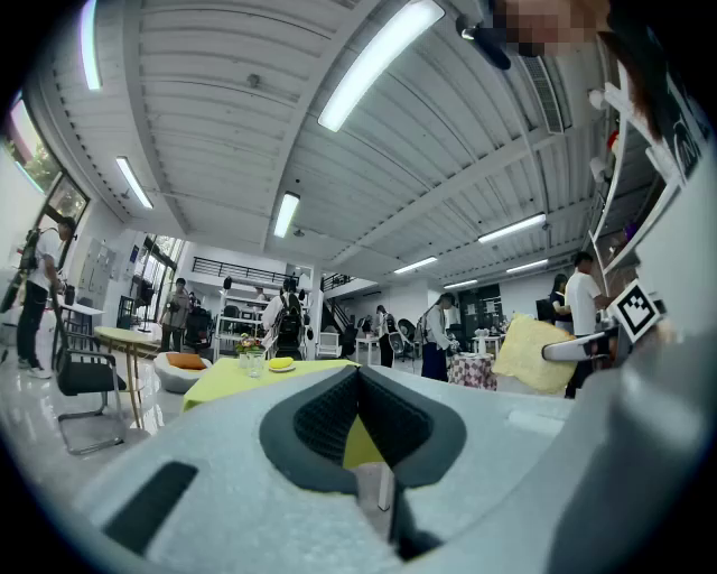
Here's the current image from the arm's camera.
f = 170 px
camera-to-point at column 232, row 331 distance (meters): 3.49
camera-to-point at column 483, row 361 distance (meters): 1.53
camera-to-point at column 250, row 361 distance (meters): 0.59
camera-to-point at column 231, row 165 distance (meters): 1.66
